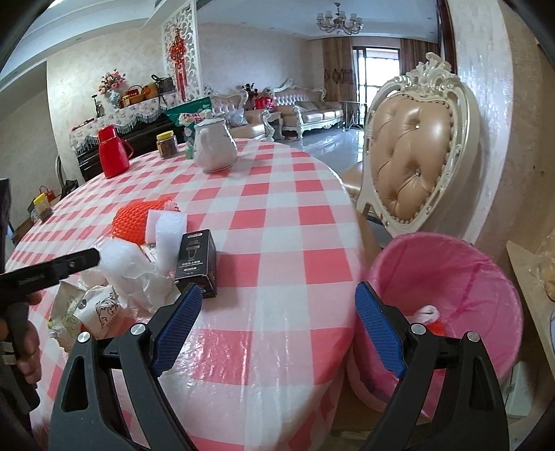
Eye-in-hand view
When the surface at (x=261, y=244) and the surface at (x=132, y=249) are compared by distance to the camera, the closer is the surface at (x=132, y=249).
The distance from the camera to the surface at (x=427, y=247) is 0.268 m.
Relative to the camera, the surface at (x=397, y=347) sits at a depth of 0.062 m.
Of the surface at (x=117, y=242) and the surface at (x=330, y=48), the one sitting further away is the surface at (x=330, y=48).
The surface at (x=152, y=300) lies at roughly 0.202 m from the camera.
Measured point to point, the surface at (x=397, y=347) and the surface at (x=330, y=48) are 6.210 m apart.
